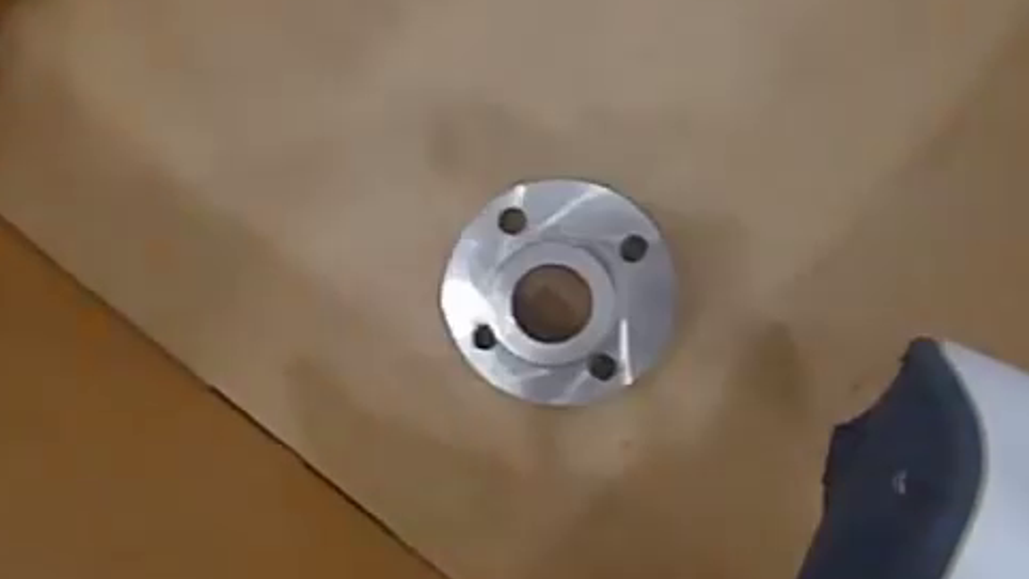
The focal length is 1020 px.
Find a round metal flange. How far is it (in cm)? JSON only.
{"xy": [556, 295], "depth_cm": 25.3}
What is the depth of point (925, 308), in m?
0.237
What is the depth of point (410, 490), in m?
0.281
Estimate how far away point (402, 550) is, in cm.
27.9
